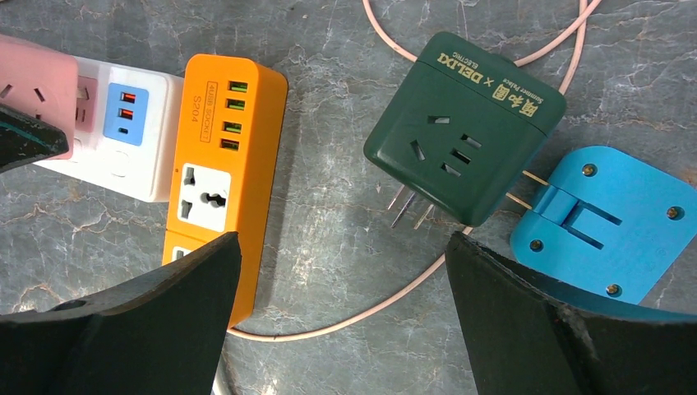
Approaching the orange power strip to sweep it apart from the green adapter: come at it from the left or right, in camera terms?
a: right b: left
a
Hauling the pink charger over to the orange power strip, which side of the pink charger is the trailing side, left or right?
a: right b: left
b
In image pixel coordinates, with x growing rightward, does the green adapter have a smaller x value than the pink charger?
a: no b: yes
a
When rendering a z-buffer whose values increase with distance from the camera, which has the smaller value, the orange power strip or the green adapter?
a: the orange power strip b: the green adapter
b
